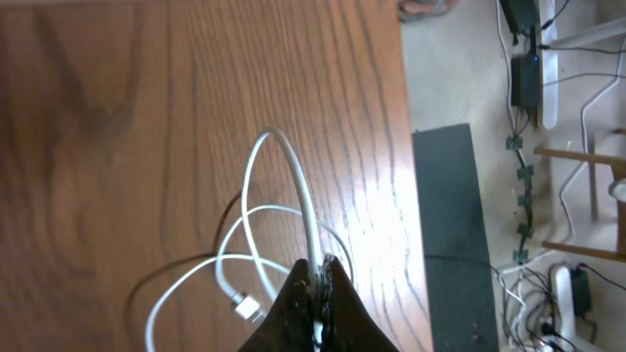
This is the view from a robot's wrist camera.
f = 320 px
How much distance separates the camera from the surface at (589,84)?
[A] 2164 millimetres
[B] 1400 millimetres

[B] 1400 millimetres

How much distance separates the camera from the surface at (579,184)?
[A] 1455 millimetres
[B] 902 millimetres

[A] 1455 millimetres

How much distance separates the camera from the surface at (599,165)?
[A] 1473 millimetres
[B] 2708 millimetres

[A] 1473 millimetres

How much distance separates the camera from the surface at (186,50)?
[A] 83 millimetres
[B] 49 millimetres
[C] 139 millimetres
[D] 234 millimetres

[D] 234 millimetres

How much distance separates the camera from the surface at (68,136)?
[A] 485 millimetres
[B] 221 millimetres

[B] 221 millimetres

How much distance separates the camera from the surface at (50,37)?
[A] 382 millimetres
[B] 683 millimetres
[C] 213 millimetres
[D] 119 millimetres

[C] 213 millimetres

